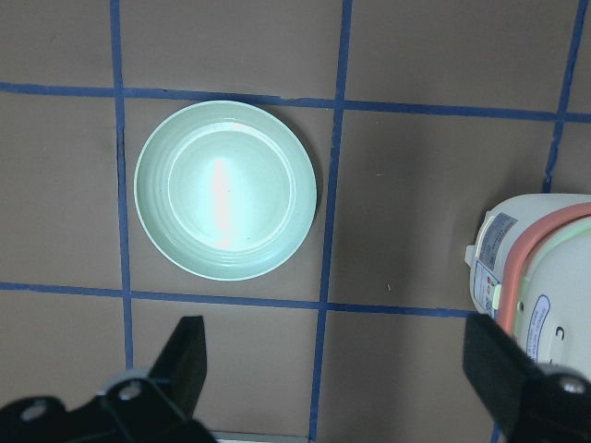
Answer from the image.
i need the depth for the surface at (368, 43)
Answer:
45.8 cm
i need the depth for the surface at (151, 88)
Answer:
47.0 cm
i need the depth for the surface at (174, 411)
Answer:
9.5 cm
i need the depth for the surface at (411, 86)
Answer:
46.5 cm
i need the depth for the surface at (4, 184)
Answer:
49.2 cm
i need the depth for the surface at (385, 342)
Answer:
51.7 cm
